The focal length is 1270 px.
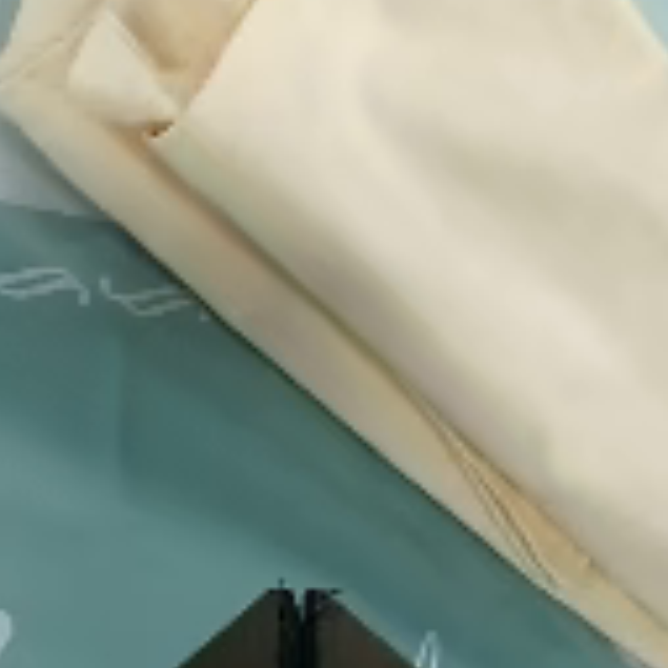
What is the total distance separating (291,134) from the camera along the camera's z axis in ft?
1.139

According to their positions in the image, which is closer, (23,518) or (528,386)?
(23,518)

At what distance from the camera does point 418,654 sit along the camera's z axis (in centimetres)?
36.3

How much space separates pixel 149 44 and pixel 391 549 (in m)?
0.156

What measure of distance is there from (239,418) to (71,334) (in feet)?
0.171

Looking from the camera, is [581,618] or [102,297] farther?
[581,618]

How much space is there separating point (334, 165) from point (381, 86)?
0.099 ft

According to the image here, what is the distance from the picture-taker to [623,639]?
41.0cm

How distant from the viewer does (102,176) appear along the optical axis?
0.330 metres

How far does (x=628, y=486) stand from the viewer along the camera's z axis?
39.1 centimetres

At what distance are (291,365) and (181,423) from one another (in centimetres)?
3.9

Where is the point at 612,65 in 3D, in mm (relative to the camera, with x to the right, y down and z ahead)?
(92, -88, 426)

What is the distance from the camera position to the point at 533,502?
0.392m

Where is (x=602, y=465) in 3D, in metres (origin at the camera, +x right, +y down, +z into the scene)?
(0.082, 0.040, 0.387)

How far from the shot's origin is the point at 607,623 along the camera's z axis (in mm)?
406

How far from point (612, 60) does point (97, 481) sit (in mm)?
227

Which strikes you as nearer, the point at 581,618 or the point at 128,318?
the point at 128,318

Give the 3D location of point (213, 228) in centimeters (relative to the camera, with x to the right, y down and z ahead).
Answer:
(-3.3, -2.8, 34.6)

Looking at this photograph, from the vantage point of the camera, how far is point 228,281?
34.6 cm

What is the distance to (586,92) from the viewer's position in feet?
1.363

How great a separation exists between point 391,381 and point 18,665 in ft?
0.448
